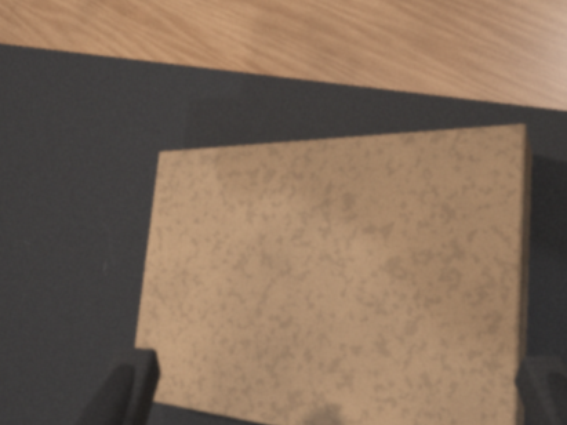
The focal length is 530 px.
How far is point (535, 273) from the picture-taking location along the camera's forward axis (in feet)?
0.564

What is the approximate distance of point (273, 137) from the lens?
23.4 centimetres

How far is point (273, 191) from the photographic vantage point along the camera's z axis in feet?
0.630

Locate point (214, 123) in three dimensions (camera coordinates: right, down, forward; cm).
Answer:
(-3.2, -4.1, 25.2)

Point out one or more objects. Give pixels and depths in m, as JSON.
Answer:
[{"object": "box", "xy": [348, 289], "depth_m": 0.171}]

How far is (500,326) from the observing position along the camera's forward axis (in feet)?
0.480

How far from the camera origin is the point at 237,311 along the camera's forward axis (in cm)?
18.9

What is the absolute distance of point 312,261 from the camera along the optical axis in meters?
0.179

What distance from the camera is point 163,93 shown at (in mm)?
272

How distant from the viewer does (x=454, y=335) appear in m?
0.152

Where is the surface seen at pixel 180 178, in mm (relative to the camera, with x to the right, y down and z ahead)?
(-41, -13, 215)
